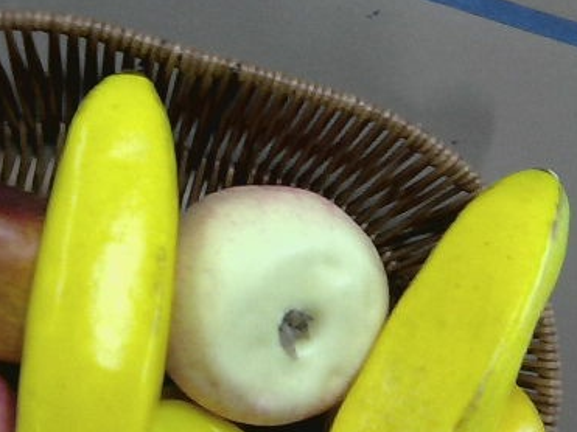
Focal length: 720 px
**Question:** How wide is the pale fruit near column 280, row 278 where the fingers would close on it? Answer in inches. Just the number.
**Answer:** 2.6

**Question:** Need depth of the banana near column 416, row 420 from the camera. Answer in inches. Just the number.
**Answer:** 7.7

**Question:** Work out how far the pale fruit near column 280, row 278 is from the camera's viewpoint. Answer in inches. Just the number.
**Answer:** 8.5

